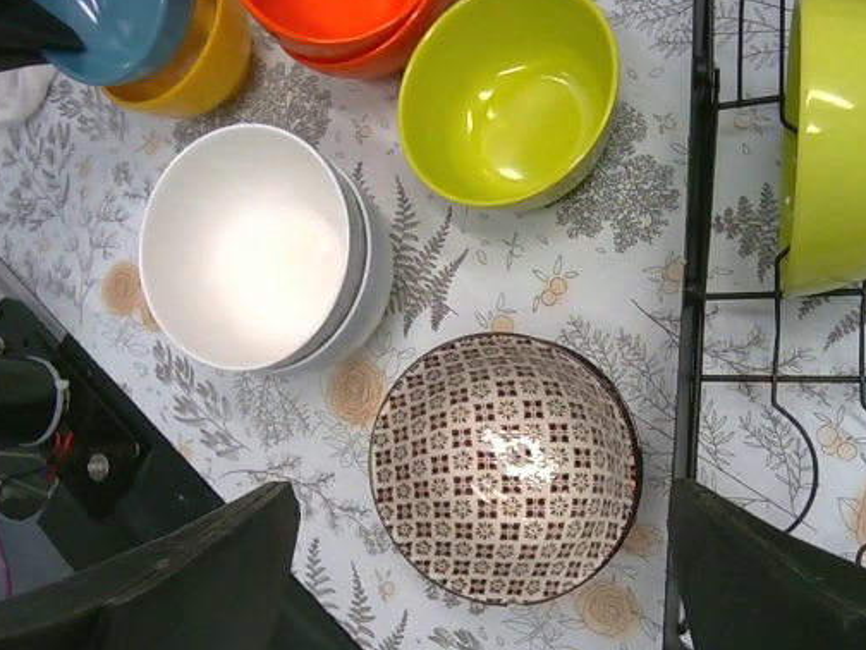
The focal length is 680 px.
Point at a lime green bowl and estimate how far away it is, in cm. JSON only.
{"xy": [511, 83], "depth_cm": 36.3}
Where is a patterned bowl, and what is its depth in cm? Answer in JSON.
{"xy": [507, 461], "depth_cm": 29.1}
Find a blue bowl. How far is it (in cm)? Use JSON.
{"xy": [133, 31], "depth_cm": 36.8}
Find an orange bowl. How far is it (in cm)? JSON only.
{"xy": [392, 54], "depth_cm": 35.0}
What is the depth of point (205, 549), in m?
0.103
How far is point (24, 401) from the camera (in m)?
0.446
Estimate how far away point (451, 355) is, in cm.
28.9
